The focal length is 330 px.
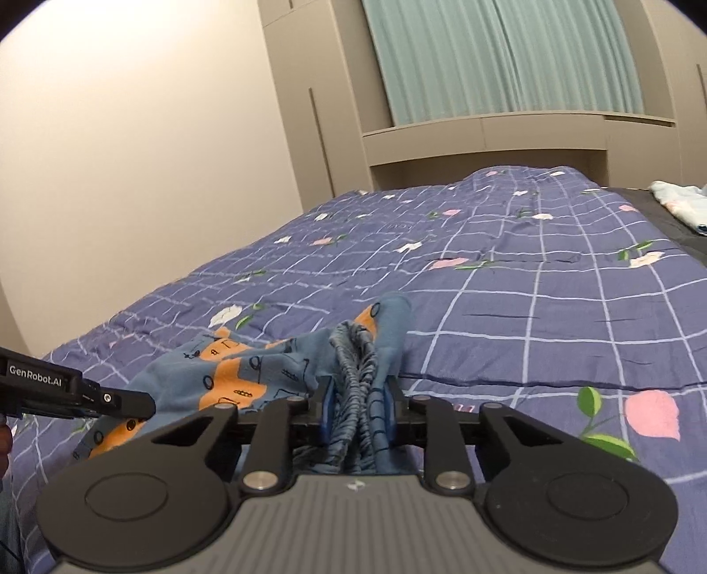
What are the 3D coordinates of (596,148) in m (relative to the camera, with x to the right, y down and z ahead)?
(1.191, -0.784, 1.166)

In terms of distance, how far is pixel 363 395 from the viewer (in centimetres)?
13.1

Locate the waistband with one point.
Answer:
[354, 367]

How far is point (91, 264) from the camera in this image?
1.017m

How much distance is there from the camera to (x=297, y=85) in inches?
67.59

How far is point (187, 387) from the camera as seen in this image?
0.579 feet

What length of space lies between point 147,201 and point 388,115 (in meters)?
1.657

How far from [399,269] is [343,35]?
1925mm

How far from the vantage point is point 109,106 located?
3.064 feet

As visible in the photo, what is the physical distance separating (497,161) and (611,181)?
25.63 inches

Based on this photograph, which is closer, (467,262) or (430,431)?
(430,431)

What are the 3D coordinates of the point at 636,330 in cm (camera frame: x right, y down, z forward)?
(21.0, 1.9, 17.9)

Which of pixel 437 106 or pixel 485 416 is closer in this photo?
pixel 485 416

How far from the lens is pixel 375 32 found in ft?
5.584

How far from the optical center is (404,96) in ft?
6.211

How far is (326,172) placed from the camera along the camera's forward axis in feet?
6.325

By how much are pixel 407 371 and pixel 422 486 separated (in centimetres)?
15.7
